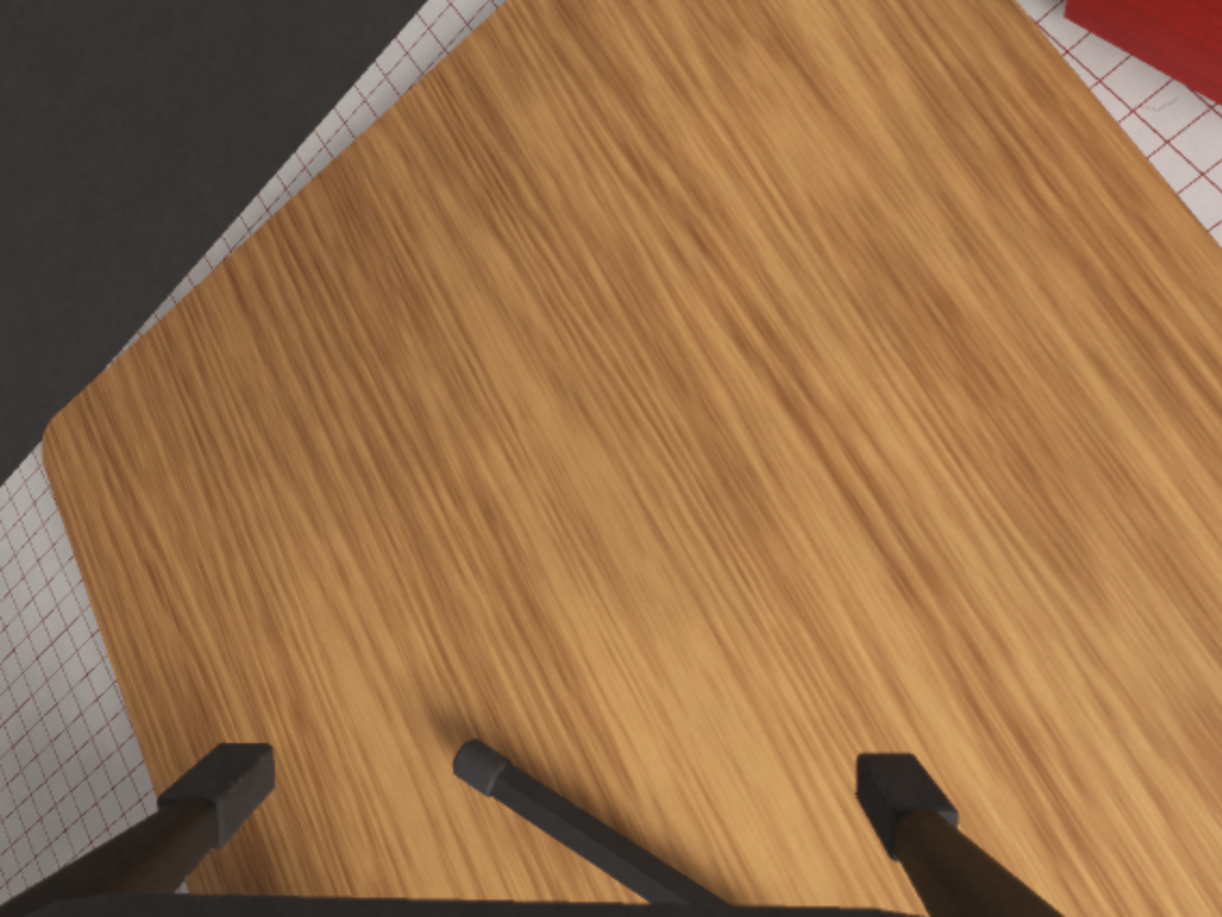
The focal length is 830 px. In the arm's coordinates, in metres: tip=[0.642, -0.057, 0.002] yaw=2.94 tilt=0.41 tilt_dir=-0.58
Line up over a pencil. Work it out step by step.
Pencil: pixel (576, 827)
Going straight down, the gripper lands at: (662, 706)
Gap right in the picture ≈ -0.015 m
Gap up in the picture ≈ -0.025 m
Picture right, in the arm's axes = (cos(yaw), sin(yaw)) = (cos(2.94), sin(2.94)) = (-0.980, 0.200)
Picture up, in the arm's axes = (-sin(yaw), cos(yaw)) = (-0.200, -0.980)
Move = gap right × picture right + gap up × picture up = -0.015 × (-0.980, 0.200) + (-0.025) × (-0.200, -0.980) = (0.020, 0.022) m
Goal = tip + move = (0.642, -0.057) + (0.020, 0.022) = (0.662, -0.035) m
Distance to move = √(0.020² + 0.022²) = 0.030 m
Already lined up (within 0.02 m)? 0.030 ≥ 0.02, so no
